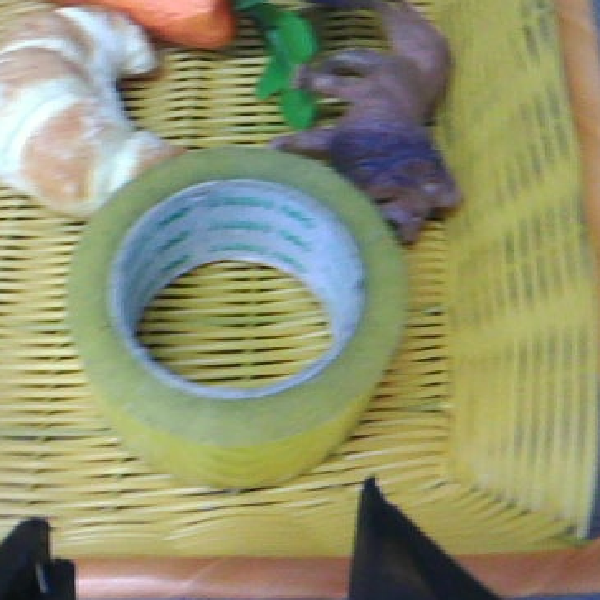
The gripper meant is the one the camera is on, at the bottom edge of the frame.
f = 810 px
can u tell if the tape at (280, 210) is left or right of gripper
right
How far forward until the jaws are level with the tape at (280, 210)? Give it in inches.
7.5 inches
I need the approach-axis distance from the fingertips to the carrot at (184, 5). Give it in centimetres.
28.9 centimetres
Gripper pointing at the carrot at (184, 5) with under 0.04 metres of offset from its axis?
no
